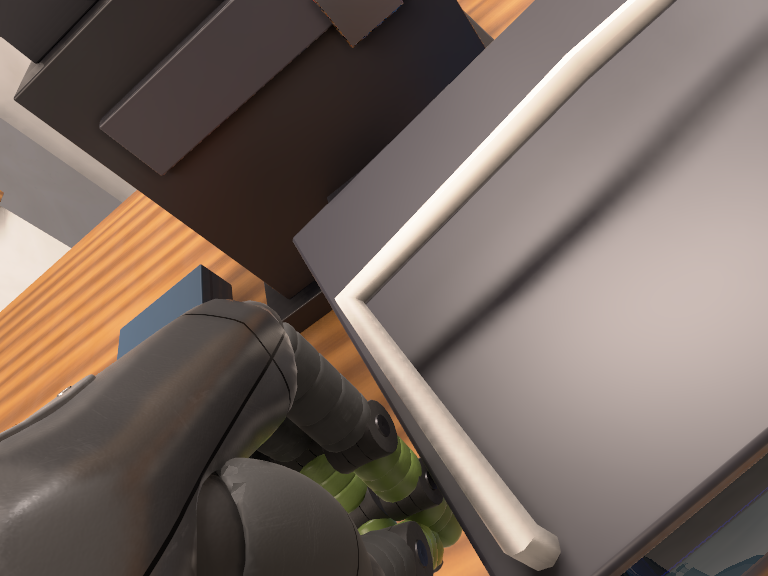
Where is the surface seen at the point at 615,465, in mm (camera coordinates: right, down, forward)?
(56, 43, 144)

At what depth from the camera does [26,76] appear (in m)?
0.455

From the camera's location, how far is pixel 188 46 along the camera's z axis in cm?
43.0

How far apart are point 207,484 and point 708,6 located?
216 millimetres

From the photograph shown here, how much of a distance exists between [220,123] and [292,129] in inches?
2.40

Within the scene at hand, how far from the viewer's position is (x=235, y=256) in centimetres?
57.7

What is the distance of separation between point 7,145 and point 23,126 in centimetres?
31.2

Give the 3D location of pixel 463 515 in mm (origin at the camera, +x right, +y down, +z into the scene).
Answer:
(21, 61, 160)

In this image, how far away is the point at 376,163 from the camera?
27.3 cm

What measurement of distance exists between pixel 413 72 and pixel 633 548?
1.431 feet

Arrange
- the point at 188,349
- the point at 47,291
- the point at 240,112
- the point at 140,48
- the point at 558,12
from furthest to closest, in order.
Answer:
the point at 47,291 → the point at 240,112 → the point at 140,48 → the point at 558,12 → the point at 188,349

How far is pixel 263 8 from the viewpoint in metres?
0.425

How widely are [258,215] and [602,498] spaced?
0.459m

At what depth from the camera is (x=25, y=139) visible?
252.5 centimetres

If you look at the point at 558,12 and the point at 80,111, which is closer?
the point at 558,12

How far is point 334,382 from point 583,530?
0.227ft

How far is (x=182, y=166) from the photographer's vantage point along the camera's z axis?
1.649ft

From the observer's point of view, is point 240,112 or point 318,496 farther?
point 240,112

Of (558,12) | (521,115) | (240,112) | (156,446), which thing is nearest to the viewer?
(156,446)

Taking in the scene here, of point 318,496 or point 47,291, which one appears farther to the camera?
point 47,291

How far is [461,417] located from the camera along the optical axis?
0.176 meters

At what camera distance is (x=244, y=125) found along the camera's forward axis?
49.2 centimetres

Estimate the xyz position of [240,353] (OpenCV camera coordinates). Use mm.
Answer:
(-28, 13, 118)
